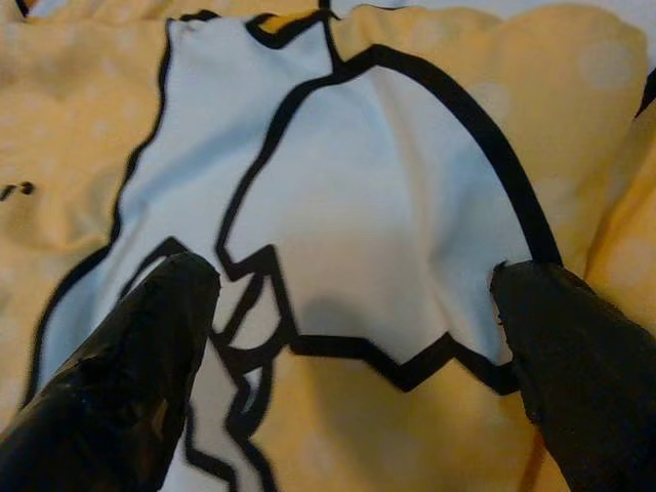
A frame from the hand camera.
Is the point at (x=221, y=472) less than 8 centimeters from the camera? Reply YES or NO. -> NO
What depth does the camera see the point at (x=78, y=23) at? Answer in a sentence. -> I'd estimate 23.6 centimeters.
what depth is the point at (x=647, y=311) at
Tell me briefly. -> Close to 9.3 centimeters.
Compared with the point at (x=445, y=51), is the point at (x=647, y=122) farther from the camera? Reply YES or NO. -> NO
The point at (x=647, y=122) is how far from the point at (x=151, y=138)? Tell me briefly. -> roughly 18.1 centimeters
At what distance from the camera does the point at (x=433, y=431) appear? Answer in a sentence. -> It's about 10.8 centimeters away.
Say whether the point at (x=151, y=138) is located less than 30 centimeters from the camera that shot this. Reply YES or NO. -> YES
